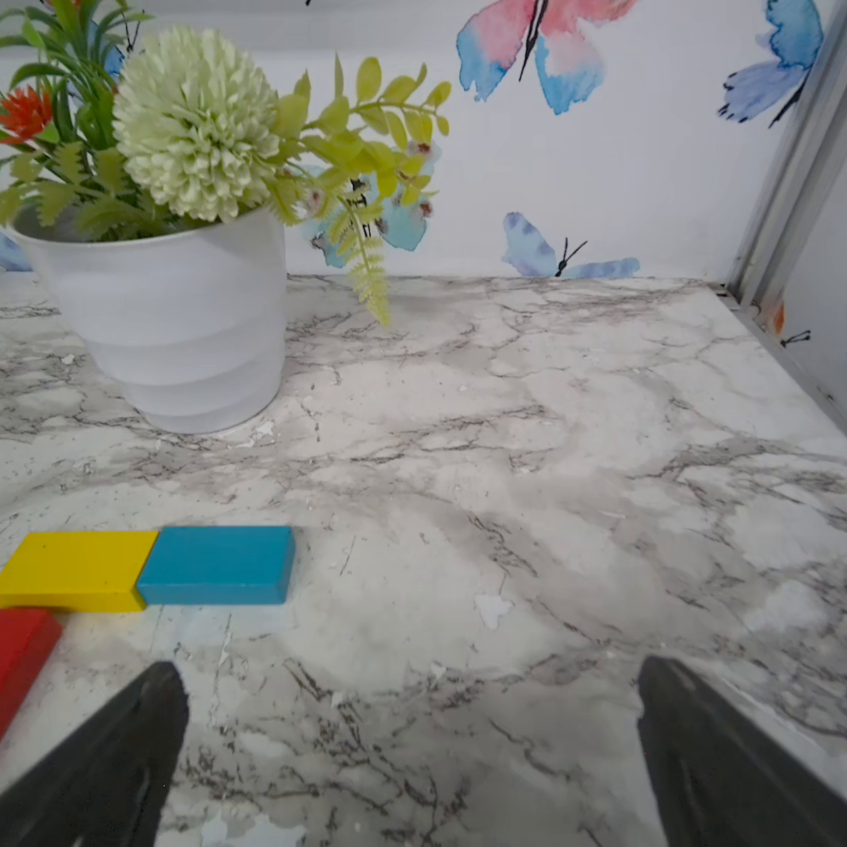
Operator: Before approaching the white flower pot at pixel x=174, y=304, how far must I move horizontally and vertically to be lined up (centimetres)? Use a full sentence.
Robot: To aim the arm at the white flower pot, jog it 10.7 cm left and 3.5 cm up.
Operator: Along the approach direction, how far is the white flower pot past the fingertips (centimetres)? Use a full sentence.
Robot: Moving straight along its axis, the tool tip reaches the level of the white flower pot after 15.5 cm.
Operator: To center the gripper on the light-blue block, go left or right? Use a full sentence.
Robot: In the photo, the light-blue block is found to the left of the gripper.
Operator: From this vantage point, how far off is the light-blue block (centimetres)? Use a full sentence.
Robot: The camera sees the light-blue block at a depth of 20.2 cm.
